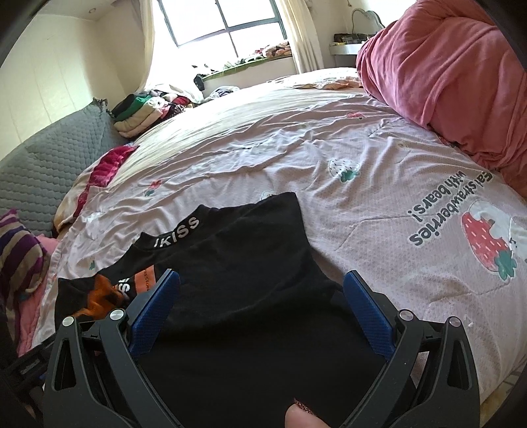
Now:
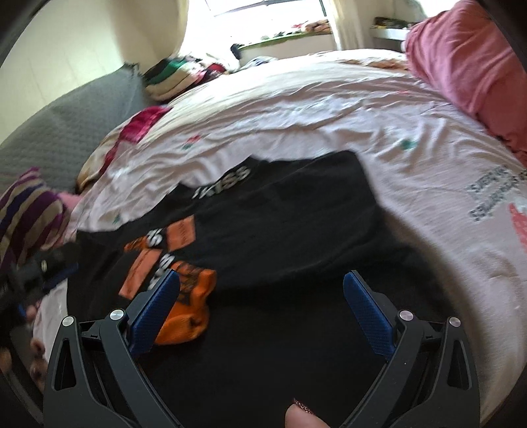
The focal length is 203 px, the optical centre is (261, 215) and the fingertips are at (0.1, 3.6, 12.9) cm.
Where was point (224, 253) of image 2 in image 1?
[181, 297]
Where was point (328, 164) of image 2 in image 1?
[266, 209]
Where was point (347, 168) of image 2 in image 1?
[284, 212]
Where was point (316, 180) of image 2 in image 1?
[255, 227]
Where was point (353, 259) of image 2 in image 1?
[281, 302]
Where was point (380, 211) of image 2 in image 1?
[311, 253]
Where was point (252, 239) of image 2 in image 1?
[201, 286]
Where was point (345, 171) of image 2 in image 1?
[281, 214]
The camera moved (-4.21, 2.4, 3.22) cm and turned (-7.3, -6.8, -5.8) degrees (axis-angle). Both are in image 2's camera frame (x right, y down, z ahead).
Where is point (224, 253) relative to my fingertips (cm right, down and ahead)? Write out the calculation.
In image 1: (181, 297)
Lens distortion: too large to triangulate
Estimated depth ≈ 21.0 cm
Right of the camera ≈ -4.0 cm
Down from the camera ≈ 3.9 cm
From the fingertips = (right, down, depth) - fingertips = (-4.0, 3.9, 21.0) - (0.1, 3.6, 12.9) = (-4.1, 0.3, 8.1) cm
Would closing now pinch that exact spot? no
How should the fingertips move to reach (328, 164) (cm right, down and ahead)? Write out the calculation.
In image 1: (266, 209)
Lens distortion: too large to triangulate
Estimated depth ≈ 23.4 cm
Right of the camera ≈ 8.2 cm
Down from the camera ≈ -6.4 cm
From the fingertips = (right, down, depth) - fingertips = (8.2, -6.4, 23.4) - (0.1, 3.6, 12.9) = (8.1, -10.0, 10.5) cm
Would closing now pinch that exact spot? no
